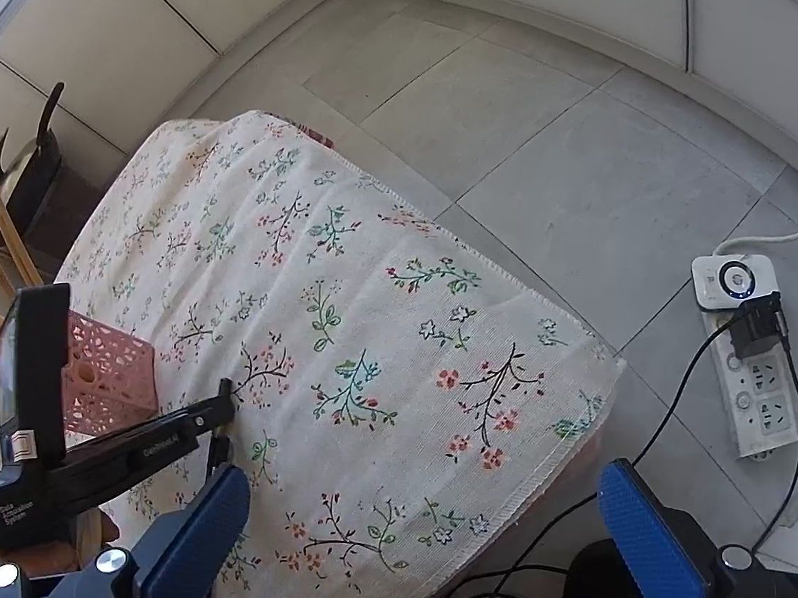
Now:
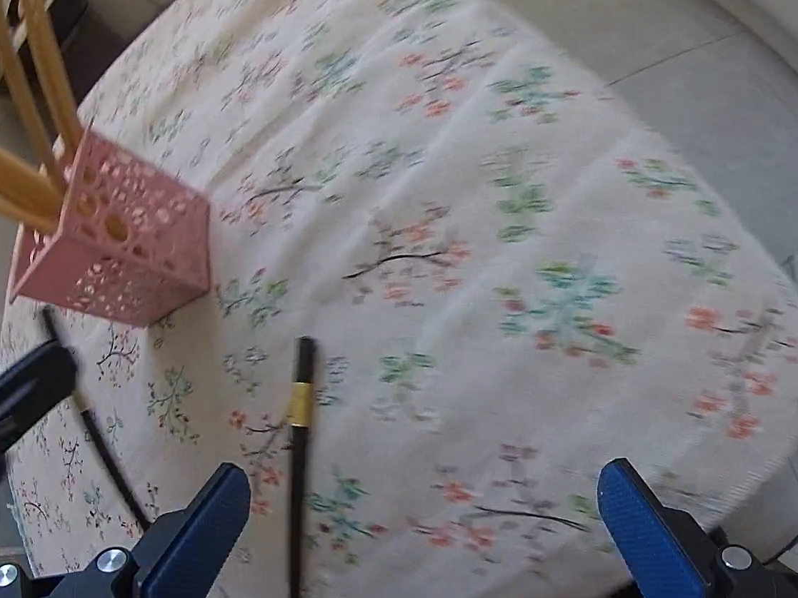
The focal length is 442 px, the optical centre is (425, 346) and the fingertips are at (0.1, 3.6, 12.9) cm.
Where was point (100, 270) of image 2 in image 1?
[80, 401]
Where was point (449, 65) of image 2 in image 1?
[285, 220]
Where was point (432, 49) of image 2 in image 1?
[276, 208]
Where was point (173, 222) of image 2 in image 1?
[127, 365]
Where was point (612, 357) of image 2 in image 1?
[380, 422]
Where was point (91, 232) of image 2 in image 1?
[69, 377]
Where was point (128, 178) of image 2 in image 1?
[92, 337]
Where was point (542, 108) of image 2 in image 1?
[337, 242]
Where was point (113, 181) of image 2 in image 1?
[81, 341]
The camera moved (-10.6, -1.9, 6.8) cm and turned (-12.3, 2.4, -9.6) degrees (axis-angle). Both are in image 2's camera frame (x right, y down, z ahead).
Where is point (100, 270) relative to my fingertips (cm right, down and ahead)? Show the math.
Same point in image 1: (80, 401)
Lens distortion: too large to triangulate
Depth: about 17.0 cm
Right of the camera: about -15.9 cm
Down from the camera: about -3.7 cm
Offset = (right, down, depth) - fingertips = (-15.9, -3.7, 17.0) - (0.1, 3.6, 12.9) = (-16.0, -7.3, 4.1) cm
If I closed now, would that point be between the fingertips? no
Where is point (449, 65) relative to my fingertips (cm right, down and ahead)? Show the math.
Same point in image 1: (285, 220)
Lens distortion: too large to triangulate
Depth: about 20.4 cm
Right of the camera: about 1.3 cm
Down from the camera: about -15.3 cm
Offset = (right, down, depth) - fingertips = (1.3, -15.3, 20.4) - (0.1, 3.6, 12.9) = (1.2, -18.9, 7.5) cm
If I closed now, would that point be between the fingertips? no
